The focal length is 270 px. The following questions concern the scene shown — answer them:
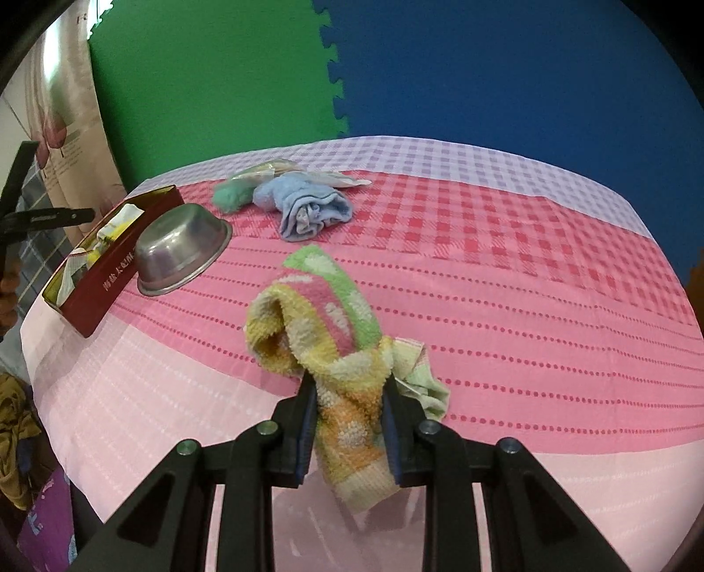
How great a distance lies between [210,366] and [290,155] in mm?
395

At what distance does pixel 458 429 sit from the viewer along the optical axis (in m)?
0.12

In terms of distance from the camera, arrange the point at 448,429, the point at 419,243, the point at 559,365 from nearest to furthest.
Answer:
1. the point at 448,429
2. the point at 559,365
3. the point at 419,243

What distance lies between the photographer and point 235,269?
0.732 feet

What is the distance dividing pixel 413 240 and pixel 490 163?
0.804 feet

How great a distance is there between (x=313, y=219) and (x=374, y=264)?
67mm

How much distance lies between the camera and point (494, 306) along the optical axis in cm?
16.5

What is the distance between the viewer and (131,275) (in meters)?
0.25

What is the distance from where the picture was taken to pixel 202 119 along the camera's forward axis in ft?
1.49

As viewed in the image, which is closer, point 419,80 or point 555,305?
point 555,305

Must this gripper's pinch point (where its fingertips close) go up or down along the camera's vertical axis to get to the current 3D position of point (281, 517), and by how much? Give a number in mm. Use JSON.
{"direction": "down", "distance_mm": 70}

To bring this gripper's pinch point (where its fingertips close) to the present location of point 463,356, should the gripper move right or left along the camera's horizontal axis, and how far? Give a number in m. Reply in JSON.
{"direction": "right", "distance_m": 0.067}

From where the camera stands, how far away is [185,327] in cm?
18.6

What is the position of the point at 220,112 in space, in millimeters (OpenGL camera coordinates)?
(-280, 420, -436)

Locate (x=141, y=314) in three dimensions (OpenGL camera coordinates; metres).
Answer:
(-0.197, -0.012, -0.202)

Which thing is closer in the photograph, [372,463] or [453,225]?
[372,463]

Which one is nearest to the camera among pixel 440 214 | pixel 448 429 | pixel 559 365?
pixel 448 429

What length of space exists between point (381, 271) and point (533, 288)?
120mm

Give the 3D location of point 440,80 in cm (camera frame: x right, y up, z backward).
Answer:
(14.8, 35.3, -30.0)

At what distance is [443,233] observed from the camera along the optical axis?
22.1 centimetres

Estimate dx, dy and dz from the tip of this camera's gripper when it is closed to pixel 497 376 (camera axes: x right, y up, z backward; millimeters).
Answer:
(86, -6, -4)

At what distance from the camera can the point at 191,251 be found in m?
0.22

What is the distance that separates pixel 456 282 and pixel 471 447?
137mm

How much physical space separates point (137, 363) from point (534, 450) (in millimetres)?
279

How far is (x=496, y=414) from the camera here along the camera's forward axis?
0.392 ft

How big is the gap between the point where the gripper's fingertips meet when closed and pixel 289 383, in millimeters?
41

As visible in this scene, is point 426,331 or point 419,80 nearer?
point 426,331
